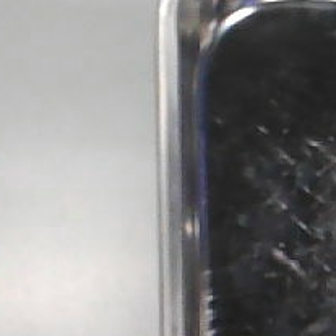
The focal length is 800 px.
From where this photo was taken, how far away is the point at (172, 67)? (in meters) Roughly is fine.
0.16

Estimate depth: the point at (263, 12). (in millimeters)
171

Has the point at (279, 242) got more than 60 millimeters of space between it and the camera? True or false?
true

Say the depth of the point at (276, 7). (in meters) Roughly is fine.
0.17

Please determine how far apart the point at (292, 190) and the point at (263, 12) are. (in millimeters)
42

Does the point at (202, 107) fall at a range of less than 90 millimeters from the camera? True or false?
false

